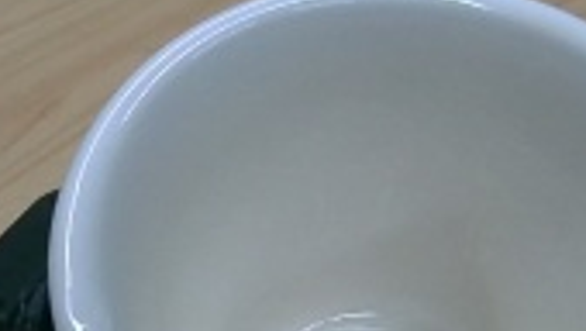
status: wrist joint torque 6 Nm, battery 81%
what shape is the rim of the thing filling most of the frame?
The rim is round.

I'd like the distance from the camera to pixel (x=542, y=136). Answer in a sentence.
From where the picture was taken, pixel (x=542, y=136) is about 9.9 centimetres away.

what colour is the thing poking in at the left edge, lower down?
very dark, nearly black

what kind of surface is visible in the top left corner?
light wood-grain surface

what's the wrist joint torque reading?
6 Nm

